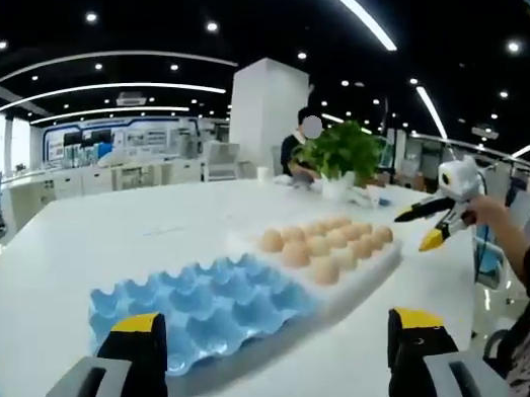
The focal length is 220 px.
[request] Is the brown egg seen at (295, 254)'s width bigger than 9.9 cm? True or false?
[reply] false
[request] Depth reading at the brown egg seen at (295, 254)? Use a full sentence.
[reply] The brown egg seen at (295, 254) lies at roughly 29.8 cm from the camera.
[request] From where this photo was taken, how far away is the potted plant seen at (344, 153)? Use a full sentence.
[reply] The distance between the lens and the potted plant seen at (344, 153) is 75.3 cm.
